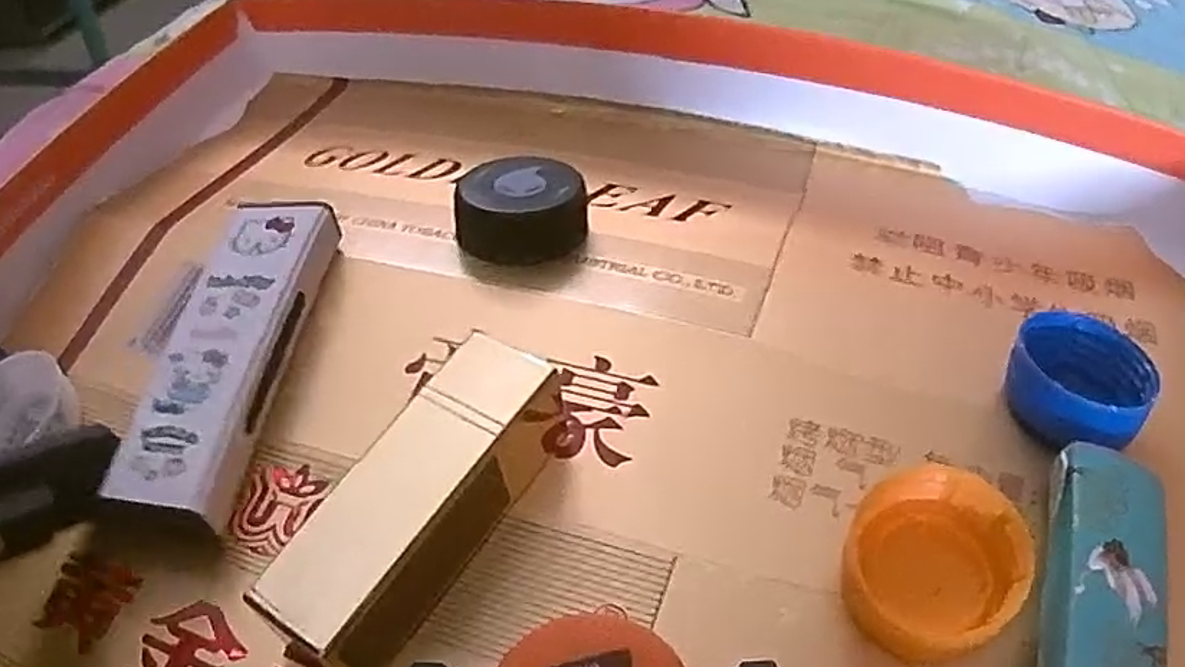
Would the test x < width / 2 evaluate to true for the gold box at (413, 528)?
yes

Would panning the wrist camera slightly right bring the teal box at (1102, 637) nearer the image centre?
yes

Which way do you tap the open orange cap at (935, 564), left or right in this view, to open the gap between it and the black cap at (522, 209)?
right

